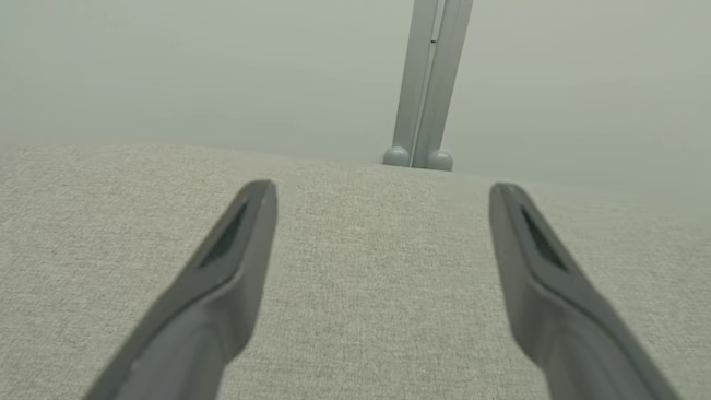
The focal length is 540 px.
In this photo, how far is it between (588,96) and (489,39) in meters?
0.177

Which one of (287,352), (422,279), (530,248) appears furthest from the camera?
(422,279)

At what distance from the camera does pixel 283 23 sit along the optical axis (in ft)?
2.313

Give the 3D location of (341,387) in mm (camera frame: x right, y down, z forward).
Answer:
(-6, 88, 256)

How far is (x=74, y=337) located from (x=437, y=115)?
2.002 ft

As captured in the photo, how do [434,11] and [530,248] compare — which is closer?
[530,248]

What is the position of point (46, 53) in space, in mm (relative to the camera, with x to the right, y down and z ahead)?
(-418, -199, 712)

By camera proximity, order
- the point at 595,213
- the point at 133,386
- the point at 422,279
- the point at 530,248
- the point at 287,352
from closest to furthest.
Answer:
the point at 133,386 → the point at 530,248 → the point at 287,352 → the point at 422,279 → the point at 595,213

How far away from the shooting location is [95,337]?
0.872 ft

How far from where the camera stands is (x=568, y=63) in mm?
744

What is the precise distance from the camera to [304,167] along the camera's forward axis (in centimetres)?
44.3

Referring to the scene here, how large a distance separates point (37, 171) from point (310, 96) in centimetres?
42.0

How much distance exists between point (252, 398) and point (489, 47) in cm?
61.7

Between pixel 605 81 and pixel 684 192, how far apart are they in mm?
259

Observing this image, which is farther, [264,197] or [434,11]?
[434,11]

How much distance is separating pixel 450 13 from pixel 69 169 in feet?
1.681

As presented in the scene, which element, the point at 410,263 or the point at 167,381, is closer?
the point at 167,381

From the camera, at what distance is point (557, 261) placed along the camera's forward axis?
0.086 m

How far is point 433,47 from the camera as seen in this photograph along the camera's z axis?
0.730m

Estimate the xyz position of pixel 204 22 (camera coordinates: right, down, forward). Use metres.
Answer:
(-0.200, -0.237, 0.701)

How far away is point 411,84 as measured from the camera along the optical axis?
755 millimetres

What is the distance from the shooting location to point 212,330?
78 millimetres

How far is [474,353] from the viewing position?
0.281m
